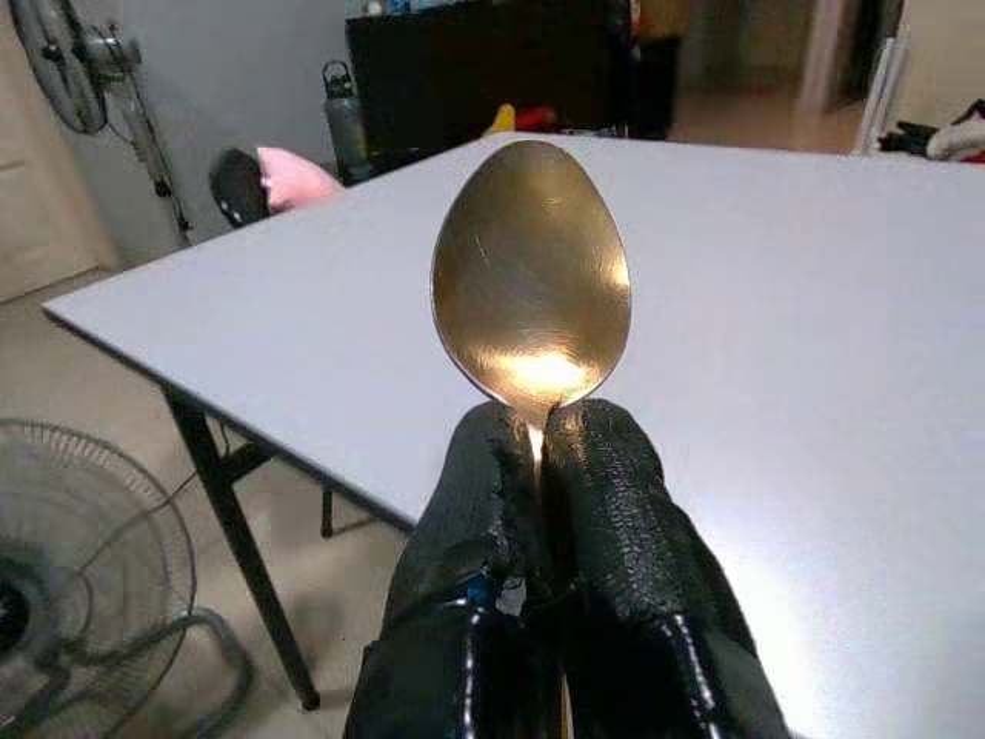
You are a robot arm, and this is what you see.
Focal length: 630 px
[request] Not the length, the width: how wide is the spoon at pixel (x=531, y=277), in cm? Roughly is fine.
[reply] It's about 4 centimetres across.
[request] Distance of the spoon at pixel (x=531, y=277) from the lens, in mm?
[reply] It's roughly 123 millimetres from the lens.
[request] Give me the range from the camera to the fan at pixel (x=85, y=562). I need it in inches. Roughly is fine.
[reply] 30 inches, roughly.
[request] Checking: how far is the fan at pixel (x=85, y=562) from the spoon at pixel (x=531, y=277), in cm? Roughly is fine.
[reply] Best guess: 85 centimetres.
